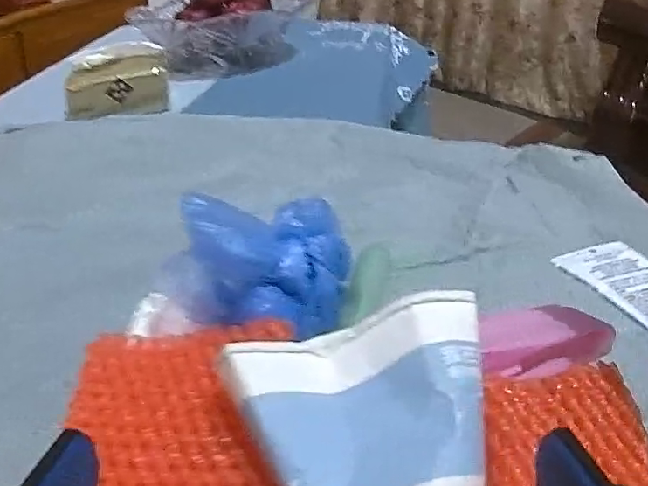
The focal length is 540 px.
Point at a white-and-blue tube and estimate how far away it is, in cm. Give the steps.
Location: (368, 415)
Edge pixels: (266, 460), (483, 399)
Span in the image = sqrt((483 - 266)^2 + (460 - 399)^2) = 225 px
Physical span ≈ 6.5 cm
Distance from the camera = focal length * physical span / span in the image = 540 * 6.5 / 225 = 15.6 cm
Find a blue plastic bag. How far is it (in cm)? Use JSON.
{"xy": [264, 249], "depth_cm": 22.6}
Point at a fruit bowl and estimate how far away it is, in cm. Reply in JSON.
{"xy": [220, 4], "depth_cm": 65.6}
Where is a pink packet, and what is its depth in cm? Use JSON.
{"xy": [543, 332], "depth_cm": 20.9}
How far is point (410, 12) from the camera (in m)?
2.12
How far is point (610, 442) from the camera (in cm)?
16.1
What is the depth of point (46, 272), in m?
0.33
